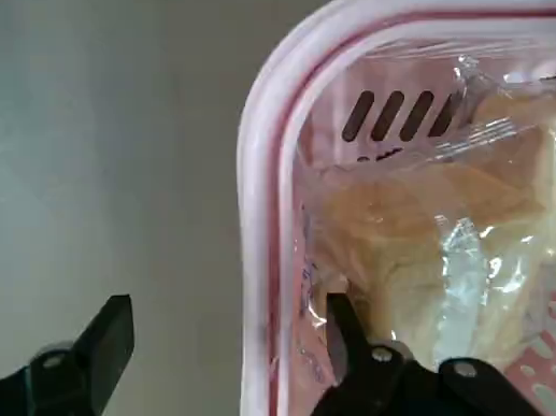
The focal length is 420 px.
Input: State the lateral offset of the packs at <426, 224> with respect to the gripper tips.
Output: Something like 6.6 cm to the right.
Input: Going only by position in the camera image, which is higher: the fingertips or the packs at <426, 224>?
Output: The packs at <426, 224> is higher in the camera image.
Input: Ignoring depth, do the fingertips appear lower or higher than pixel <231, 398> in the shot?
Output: In the shot, the fingertips appear higher than pixel <231, 398>.
